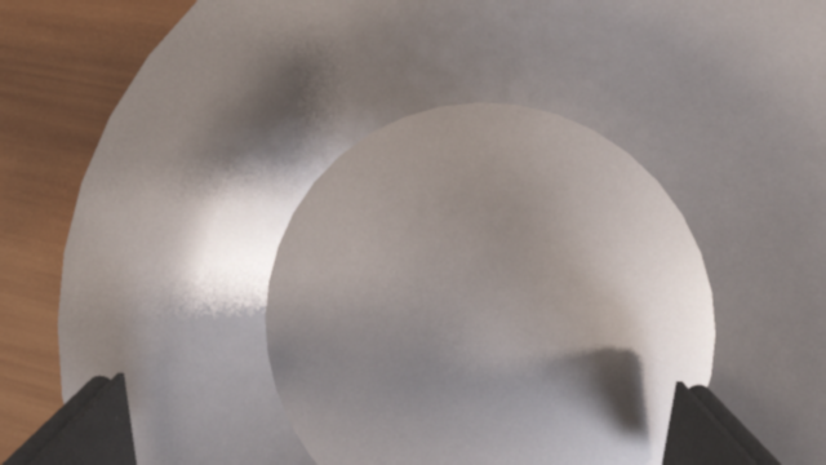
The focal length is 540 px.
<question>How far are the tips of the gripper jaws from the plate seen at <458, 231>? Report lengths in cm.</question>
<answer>about 4.0 centimetres</answer>
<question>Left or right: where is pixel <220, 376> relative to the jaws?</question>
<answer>left</answer>
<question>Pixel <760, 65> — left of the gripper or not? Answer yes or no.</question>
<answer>no</answer>
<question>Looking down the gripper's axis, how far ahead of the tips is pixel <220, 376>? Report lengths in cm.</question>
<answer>about 2.0 centimetres</answer>
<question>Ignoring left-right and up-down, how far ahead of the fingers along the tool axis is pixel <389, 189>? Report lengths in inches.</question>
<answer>about 1.2 inches</answer>
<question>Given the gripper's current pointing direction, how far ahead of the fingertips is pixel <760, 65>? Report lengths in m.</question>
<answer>about 0.014 metres</answer>
